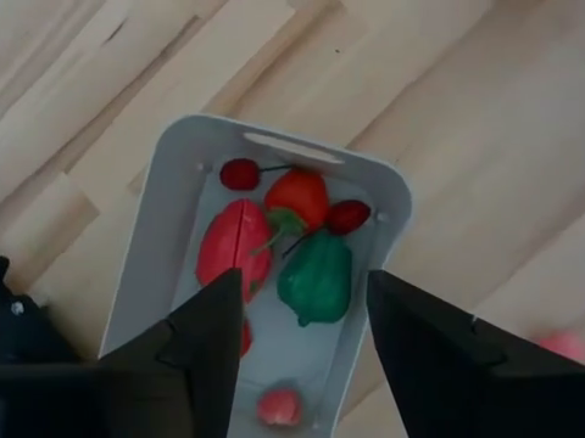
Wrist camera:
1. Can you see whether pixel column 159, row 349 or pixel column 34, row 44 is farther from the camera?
Pixel column 34, row 44
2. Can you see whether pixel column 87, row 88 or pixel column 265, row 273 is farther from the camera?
Pixel column 87, row 88
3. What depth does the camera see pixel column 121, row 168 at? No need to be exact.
0.29 metres
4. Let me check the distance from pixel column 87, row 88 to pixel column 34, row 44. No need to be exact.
0.06 metres
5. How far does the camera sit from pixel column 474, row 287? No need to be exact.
0.27 metres
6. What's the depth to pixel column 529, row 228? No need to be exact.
0.27 metres
